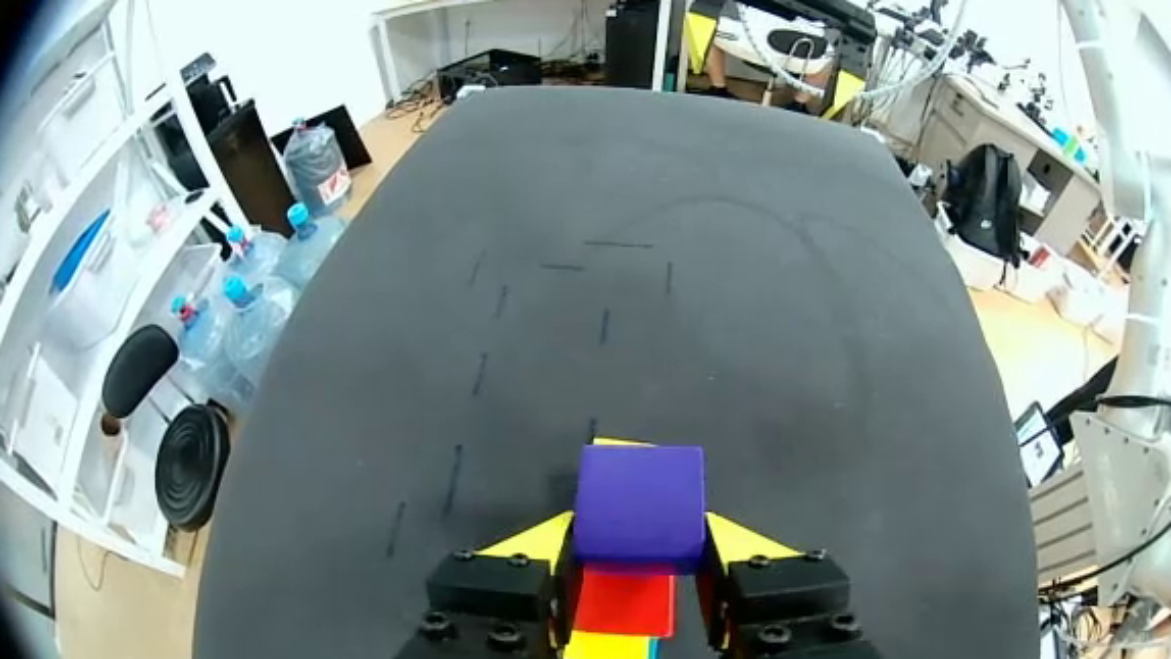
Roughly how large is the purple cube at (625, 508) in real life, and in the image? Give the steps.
Physical size ≈ 3.2 cm
Endpoints: (576, 507), (705, 510)
Apparent size = √((705 - 576)² + (510 - 507)²) = 129 px
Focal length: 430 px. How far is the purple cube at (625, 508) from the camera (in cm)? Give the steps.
Depth = focal length · physical size / apparent size = 430 · 3.2 / 129 = 10.7 cm
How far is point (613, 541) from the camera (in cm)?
9.5
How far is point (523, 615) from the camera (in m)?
0.066
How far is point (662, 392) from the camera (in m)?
0.291
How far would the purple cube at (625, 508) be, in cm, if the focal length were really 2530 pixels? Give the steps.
Depth = focal length · physical size / apparent size = 2530 · 3.2 / 129 = 62.8 cm
